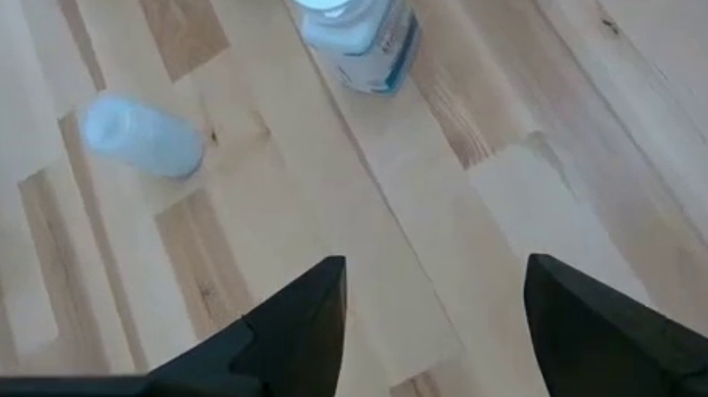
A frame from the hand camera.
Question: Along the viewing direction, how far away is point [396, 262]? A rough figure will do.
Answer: About 267 mm

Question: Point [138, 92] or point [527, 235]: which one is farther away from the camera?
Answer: Point [138, 92]

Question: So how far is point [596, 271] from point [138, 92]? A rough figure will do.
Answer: About 299 mm

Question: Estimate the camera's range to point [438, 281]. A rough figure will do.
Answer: About 258 mm

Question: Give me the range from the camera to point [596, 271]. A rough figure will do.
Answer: About 235 mm

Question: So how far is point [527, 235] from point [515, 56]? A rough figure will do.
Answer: About 97 mm

